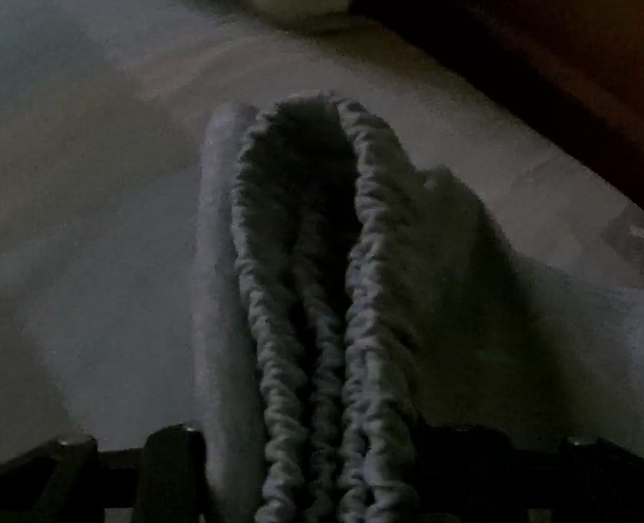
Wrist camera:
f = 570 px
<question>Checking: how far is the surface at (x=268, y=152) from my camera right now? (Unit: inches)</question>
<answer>I'd say 5.2 inches.</answer>
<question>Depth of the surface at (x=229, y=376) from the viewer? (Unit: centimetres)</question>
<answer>That's 11.1 centimetres.</answer>
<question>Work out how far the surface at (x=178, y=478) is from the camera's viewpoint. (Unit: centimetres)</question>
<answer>The camera is 9.0 centimetres from the surface at (x=178, y=478).</answer>
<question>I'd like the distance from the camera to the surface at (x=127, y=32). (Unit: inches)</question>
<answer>About 19.5 inches from the camera.</answer>
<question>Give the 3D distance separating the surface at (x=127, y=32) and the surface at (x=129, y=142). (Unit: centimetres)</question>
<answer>Straight line: 16.7 centimetres.</answer>
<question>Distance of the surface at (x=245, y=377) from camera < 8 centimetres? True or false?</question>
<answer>False</answer>
